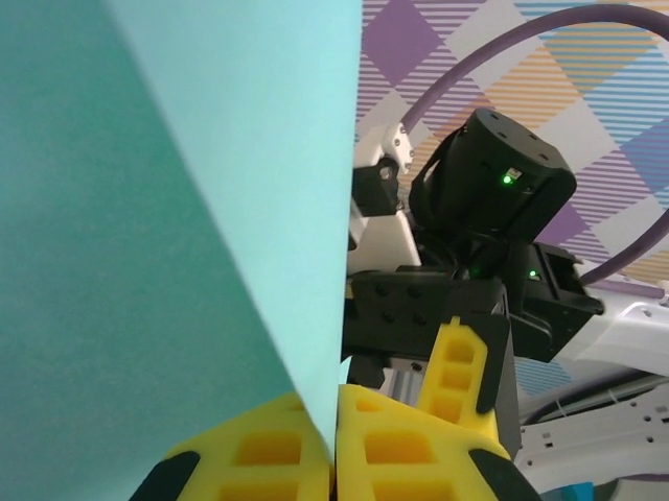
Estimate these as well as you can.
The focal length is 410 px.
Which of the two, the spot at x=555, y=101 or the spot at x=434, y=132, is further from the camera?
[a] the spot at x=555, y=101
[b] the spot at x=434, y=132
b
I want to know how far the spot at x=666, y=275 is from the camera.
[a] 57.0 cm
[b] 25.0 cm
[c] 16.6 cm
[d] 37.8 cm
a
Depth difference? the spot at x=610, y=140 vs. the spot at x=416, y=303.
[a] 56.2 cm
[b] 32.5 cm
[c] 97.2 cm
b
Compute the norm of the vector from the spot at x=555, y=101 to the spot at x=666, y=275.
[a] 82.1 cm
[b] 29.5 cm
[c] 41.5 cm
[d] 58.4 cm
b
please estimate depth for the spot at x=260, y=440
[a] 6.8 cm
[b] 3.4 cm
a
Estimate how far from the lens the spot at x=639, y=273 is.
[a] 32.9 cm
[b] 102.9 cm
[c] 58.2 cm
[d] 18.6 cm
c
